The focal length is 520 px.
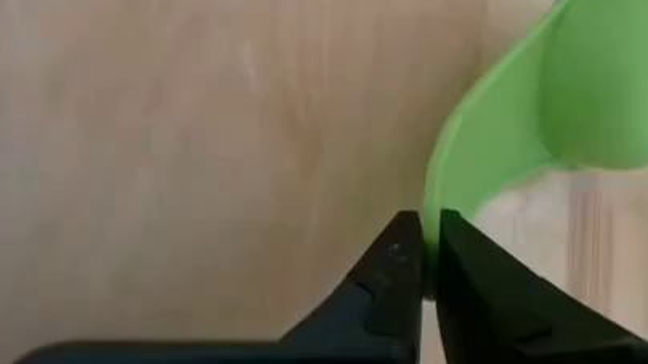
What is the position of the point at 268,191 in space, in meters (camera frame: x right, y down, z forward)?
(-0.011, 0.002, 0.109)

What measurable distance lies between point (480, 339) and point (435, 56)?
9.2 centimetres

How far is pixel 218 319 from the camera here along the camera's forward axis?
0.10m

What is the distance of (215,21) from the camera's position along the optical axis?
4.29 inches

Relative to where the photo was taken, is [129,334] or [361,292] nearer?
[361,292]

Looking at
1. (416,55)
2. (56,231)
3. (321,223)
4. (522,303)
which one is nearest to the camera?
(522,303)

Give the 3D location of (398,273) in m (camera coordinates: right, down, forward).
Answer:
(0.011, 0.013, 0.077)

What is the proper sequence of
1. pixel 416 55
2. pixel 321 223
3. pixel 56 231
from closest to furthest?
pixel 56 231 → pixel 321 223 → pixel 416 55

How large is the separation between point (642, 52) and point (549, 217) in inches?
2.21

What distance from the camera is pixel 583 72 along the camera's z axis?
132mm

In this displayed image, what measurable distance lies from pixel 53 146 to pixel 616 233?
17.3 centimetres

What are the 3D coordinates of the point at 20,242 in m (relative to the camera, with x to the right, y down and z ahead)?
(-0.047, 0.009, 0.086)

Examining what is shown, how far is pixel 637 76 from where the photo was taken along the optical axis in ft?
0.41

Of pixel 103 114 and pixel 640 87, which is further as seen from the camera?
pixel 640 87

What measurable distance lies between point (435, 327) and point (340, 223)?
36 millimetres

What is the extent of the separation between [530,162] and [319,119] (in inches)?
2.70

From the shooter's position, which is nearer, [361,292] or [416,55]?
[361,292]

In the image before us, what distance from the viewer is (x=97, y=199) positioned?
9.2 cm

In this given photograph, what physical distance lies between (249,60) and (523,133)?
0.263 ft

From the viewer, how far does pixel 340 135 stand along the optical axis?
120mm

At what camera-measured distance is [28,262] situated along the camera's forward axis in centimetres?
8.6

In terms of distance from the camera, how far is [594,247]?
6.56 inches

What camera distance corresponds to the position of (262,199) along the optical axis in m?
0.11
